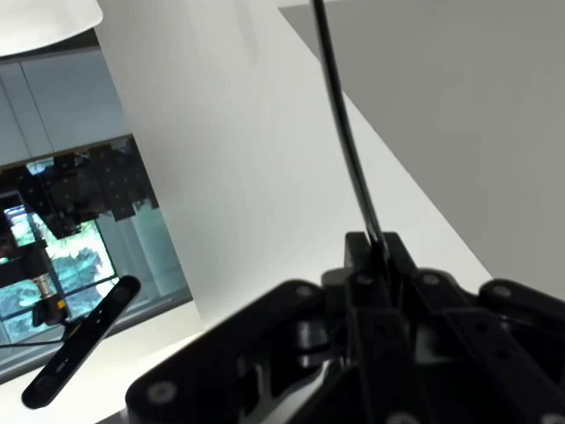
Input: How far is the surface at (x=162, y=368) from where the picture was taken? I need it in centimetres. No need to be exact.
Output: 9
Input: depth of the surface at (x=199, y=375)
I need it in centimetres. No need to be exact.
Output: 9
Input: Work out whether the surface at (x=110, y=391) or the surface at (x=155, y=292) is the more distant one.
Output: surface at (x=155, y=292)
